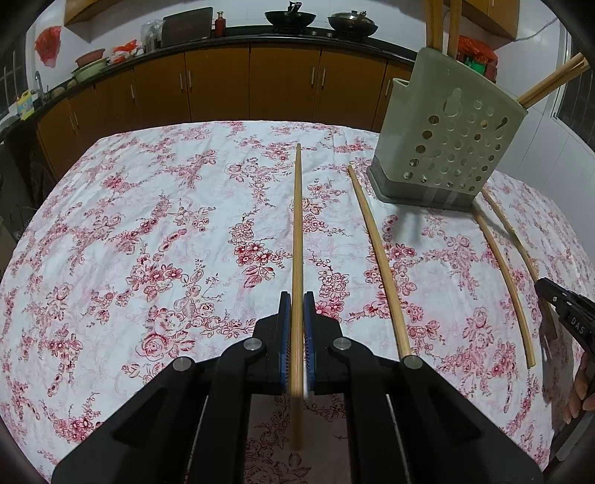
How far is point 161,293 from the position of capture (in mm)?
125

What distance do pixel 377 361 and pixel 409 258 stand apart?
4.45 inches

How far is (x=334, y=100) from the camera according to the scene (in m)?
1.138

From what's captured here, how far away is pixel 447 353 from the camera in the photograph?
0.113m

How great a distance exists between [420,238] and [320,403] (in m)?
0.150

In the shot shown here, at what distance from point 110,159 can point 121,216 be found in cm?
14.8

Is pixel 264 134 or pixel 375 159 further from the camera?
pixel 264 134

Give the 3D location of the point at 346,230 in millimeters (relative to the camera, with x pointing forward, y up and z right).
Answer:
(173, 9, 38)

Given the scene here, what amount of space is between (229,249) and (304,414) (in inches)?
4.45

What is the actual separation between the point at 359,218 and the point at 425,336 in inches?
4.15

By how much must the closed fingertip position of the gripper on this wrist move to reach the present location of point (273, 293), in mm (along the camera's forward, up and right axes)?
(4, 4, -14)

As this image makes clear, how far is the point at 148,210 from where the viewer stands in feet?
0.551

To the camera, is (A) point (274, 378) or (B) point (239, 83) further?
(B) point (239, 83)

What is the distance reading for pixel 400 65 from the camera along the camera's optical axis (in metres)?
0.920

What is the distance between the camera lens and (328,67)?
3.208 ft

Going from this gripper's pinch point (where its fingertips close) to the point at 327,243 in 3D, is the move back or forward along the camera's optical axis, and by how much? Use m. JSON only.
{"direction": "forward", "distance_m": 0.033}

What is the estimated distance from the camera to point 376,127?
4.149 feet

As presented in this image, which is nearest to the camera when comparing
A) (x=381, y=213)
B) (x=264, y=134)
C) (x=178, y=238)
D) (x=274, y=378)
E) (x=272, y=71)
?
(x=274, y=378)

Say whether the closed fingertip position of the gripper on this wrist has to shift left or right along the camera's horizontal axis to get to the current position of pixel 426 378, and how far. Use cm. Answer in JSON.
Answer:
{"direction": "right", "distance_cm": 4.3}

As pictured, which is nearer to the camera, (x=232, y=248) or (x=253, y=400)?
(x=253, y=400)

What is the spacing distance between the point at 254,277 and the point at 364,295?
71 mm

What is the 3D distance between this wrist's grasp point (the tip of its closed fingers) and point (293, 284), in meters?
0.012

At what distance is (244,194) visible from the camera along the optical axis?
0.617 feet

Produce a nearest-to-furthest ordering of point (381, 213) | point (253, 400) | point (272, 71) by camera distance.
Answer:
point (253, 400), point (381, 213), point (272, 71)

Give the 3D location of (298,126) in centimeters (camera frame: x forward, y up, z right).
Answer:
(28.7, 15.7, 0.3)

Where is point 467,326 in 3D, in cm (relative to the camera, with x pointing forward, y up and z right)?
(12.5, -6.2, 12.5)

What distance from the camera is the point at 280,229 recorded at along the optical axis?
0.168m
